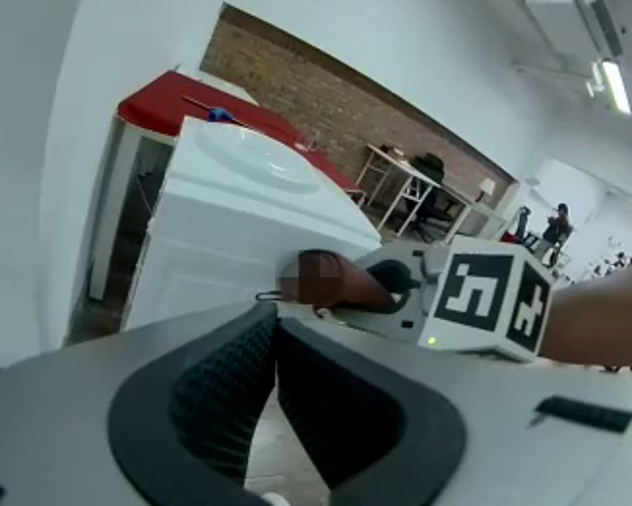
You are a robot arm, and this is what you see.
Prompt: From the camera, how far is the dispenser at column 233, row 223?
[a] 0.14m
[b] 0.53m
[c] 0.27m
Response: c

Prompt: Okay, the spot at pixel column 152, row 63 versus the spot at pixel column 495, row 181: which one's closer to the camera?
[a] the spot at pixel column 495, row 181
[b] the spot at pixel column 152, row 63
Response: b

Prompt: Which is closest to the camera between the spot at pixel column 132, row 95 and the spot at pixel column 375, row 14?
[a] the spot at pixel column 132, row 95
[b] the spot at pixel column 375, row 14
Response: a

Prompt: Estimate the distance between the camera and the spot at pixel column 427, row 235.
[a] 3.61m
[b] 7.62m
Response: a

